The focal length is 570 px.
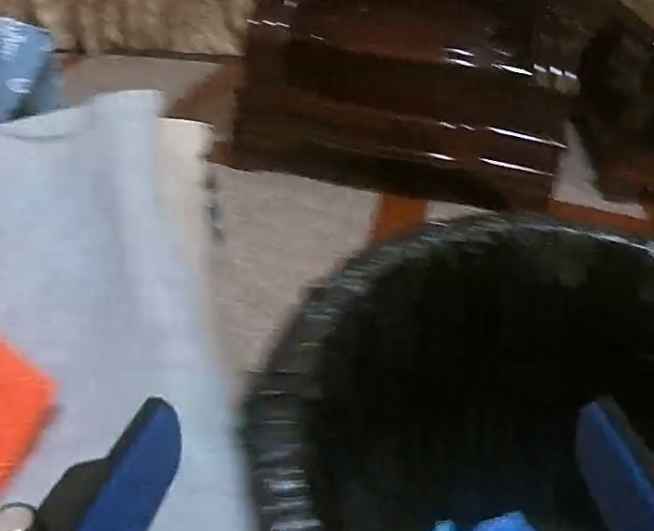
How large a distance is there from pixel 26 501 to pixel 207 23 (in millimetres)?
2157

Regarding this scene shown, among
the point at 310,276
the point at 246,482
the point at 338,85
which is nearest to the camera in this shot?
the point at 246,482

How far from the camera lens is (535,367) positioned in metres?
0.384

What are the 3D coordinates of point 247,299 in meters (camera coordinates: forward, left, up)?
(1.065, 0.150, -0.063)

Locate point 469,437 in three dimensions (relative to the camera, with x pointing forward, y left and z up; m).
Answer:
(0.403, -0.105, -0.129)

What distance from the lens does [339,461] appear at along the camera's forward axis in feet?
0.868

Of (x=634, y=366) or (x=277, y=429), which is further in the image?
(x=634, y=366)

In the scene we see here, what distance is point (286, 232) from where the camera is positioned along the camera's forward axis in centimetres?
122.9

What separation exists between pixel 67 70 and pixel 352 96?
1392 millimetres

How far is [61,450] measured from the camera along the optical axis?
0.229 metres

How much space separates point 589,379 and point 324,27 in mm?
1105

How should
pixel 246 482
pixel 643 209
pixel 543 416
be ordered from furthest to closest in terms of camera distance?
pixel 643 209 > pixel 543 416 > pixel 246 482

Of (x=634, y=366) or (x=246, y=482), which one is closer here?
(x=246, y=482)

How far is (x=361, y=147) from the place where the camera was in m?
1.299

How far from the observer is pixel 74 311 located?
294 mm

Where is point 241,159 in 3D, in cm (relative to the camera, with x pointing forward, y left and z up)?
(142.3, 21.8, 26.8)

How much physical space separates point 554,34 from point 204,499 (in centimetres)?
122.0

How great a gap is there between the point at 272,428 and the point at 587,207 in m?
1.382

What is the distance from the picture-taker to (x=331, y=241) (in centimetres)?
120.9

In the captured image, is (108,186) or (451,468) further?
(451,468)

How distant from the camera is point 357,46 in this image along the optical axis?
1.176 meters

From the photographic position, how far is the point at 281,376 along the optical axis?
9.41 inches

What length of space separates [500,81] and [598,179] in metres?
0.543
